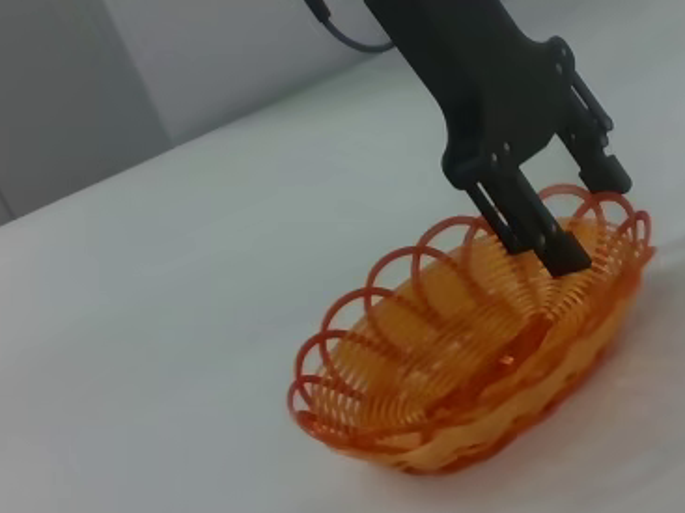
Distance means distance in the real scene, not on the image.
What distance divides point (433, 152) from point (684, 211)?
21.0 cm

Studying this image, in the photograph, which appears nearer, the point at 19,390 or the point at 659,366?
the point at 659,366

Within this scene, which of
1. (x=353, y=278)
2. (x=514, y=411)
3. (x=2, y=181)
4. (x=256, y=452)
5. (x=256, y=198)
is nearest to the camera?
(x=514, y=411)

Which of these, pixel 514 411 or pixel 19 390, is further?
pixel 19 390

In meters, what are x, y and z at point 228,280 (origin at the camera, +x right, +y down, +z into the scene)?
(-0.067, 0.014, 0.671)

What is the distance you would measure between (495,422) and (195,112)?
54.9 cm

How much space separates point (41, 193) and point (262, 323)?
28.29 inches

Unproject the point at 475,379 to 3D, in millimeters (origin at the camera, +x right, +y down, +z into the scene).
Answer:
(57, 54, 487)

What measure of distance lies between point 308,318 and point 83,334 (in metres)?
0.158

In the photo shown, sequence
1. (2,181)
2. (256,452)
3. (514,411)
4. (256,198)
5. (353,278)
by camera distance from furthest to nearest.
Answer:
(2,181), (256,198), (353,278), (256,452), (514,411)

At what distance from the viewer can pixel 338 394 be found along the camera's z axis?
1.595ft

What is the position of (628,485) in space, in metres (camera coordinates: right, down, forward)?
(0.103, 0.083, 0.403)

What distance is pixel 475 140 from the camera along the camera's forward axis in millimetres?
451

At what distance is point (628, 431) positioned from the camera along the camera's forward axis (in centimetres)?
42.7

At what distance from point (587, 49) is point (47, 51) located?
631 millimetres

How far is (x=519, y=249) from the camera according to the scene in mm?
478

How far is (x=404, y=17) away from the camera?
437 mm

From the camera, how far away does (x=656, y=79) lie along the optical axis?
69.4cm

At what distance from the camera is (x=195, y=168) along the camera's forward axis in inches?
33.63

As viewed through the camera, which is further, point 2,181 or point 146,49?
point 2,181

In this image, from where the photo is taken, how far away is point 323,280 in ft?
2.059

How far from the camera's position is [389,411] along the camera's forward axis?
48.5 cm

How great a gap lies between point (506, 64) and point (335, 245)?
23.2 centimetres
